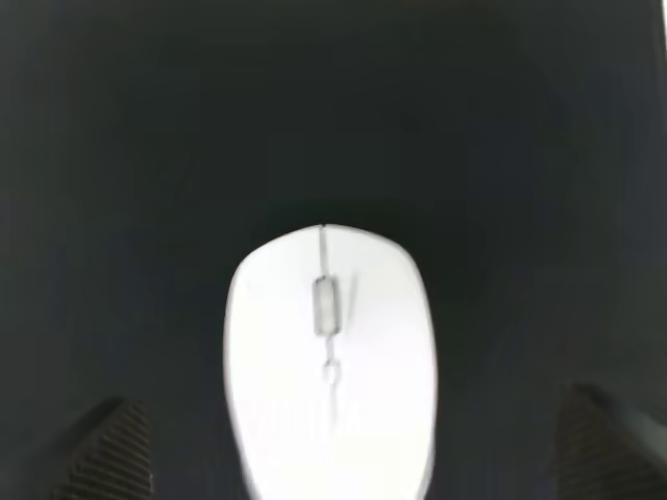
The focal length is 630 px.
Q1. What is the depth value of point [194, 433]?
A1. Roughly 19 cm from the viewpoint.

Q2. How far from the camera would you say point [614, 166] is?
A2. Somewhere near 19 cm.

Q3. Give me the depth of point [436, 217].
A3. Point [436, 217] sits about 19 cm away.

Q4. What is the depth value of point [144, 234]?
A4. It's about 18 cm away.

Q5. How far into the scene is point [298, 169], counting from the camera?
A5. Estimated at 18 cm.

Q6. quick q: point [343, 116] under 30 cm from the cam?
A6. Yes.

